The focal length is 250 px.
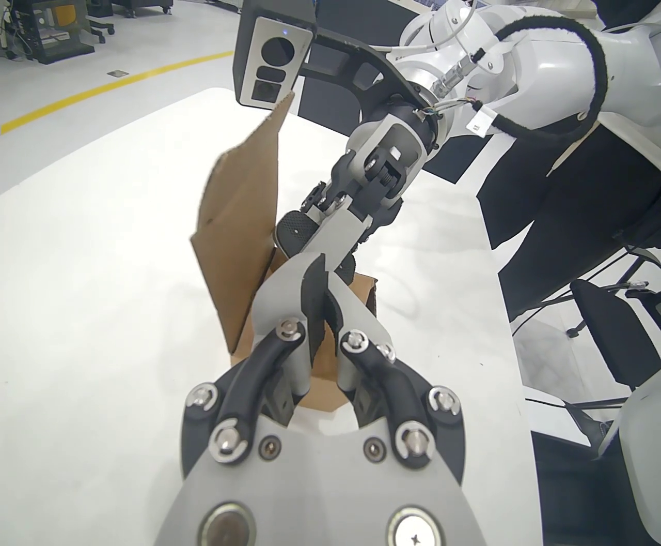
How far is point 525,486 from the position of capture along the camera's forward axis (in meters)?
0.20

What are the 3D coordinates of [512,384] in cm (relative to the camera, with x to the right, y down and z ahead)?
(20.5, 11.7, 25.5)

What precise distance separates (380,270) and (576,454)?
731 millimetres

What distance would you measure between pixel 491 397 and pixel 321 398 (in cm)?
18.4

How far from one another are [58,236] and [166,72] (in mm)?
2554

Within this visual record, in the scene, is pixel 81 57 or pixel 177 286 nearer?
pixel 177 286

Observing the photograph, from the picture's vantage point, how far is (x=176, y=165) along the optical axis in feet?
1.04

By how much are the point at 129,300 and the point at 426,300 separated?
0.31m

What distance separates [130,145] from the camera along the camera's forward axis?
0.32 metres

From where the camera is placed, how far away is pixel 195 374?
19.0 cm

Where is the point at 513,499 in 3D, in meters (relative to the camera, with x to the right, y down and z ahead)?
(0.162, 0.190, 0.187)

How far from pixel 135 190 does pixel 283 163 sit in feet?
0.68

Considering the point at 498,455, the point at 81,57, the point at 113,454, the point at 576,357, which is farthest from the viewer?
the point at 81,57

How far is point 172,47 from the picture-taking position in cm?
226.3

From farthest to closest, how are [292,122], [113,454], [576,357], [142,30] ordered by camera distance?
[142,30] → [576,357] → [292,122] → [113,454]

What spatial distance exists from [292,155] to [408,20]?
74.1cm

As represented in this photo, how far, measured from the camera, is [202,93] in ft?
1.47

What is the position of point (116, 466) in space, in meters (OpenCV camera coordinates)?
(-0.132, 0.122, 0.145)

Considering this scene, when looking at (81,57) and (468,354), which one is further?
(81,57)

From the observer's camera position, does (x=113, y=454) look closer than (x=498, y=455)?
Yes

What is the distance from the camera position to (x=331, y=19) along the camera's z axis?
753 millimetres

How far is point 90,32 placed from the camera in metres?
1.86

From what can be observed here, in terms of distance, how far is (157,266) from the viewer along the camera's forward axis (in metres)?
0.23
